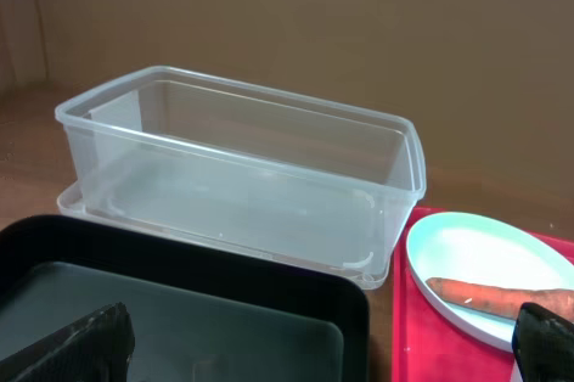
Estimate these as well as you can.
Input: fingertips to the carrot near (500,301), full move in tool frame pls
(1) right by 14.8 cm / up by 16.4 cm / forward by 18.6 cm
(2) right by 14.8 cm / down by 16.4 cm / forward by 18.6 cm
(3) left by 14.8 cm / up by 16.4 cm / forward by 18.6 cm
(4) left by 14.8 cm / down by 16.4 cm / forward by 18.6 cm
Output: 2
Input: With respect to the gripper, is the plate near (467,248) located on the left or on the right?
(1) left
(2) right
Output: 2
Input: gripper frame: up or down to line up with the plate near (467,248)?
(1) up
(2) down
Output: 2
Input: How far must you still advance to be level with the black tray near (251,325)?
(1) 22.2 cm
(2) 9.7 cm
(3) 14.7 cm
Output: 3
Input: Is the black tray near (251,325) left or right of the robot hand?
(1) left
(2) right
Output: 1
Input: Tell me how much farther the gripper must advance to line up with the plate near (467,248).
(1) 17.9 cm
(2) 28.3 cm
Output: 2
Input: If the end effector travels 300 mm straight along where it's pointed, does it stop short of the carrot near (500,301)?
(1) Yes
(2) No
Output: 2
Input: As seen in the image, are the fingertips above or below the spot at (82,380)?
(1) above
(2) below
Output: 1
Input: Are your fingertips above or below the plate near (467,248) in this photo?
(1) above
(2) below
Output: 2
